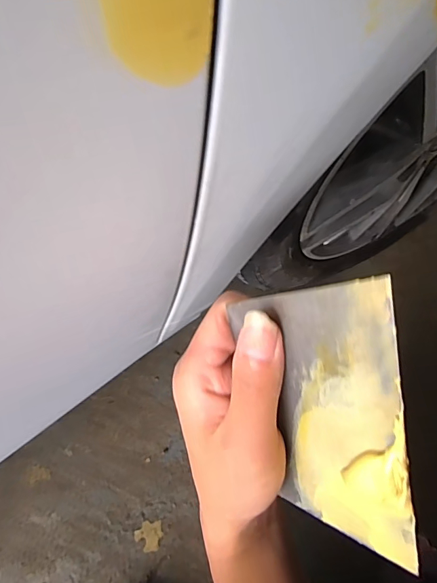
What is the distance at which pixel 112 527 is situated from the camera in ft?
2.074

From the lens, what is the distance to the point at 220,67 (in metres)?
0.116

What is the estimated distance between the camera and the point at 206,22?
10.0cm

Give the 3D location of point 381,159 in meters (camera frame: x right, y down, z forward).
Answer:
(0.184, -0.148, 0.450)

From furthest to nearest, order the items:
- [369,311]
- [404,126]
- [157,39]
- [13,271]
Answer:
[13,271] > [404,126] > [369,311] > [157,39]

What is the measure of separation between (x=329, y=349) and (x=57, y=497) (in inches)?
25.51

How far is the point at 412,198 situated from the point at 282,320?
566 millimetres

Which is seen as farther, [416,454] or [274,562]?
[416,454]

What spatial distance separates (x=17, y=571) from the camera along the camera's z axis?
2.021 ft

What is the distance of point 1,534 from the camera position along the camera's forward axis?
2.070ft

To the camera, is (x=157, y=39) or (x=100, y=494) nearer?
(x=157, y=39)

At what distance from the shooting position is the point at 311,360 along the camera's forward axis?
15.8 cm

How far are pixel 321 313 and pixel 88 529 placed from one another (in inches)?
25.43

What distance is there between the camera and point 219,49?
11.1 cm

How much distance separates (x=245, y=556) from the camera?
0.228 meters

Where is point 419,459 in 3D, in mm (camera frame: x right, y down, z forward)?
(369, 306, 746)

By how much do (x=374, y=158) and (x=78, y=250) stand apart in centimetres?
36.9

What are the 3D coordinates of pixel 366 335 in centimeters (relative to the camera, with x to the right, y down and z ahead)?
(4.9, 1.4, 13.4)

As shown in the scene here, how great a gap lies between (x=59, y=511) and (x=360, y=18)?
0.724 m

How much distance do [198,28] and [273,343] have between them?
107 mm

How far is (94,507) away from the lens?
25.29 inches

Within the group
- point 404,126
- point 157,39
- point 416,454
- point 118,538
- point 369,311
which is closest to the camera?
point 157,39

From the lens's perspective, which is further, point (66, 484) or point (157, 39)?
point (66, 484)
